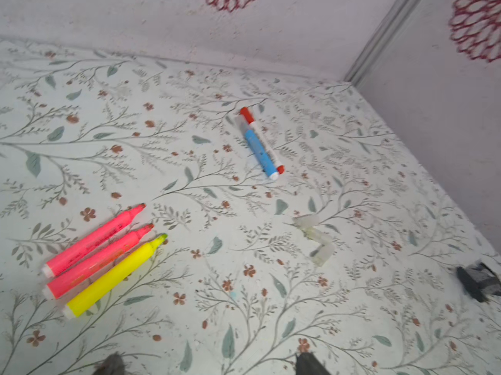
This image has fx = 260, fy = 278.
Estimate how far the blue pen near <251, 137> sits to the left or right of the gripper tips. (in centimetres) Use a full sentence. The left/right displacement of the blue pen near <251, 137> relative to the tool tip is 7.1 centimeters right.
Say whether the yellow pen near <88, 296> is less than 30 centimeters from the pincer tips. Yes.
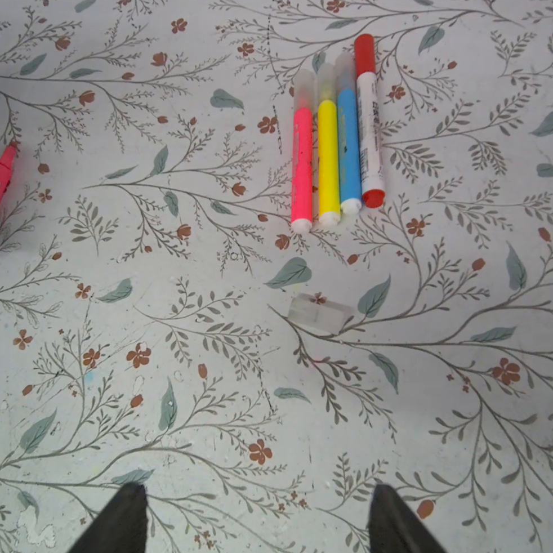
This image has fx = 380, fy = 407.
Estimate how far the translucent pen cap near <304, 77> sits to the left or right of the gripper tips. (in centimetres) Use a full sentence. The left/right displacement of the translucent pen cap near <304, 77> relative to the tool tip is 4.3 centimeters right.
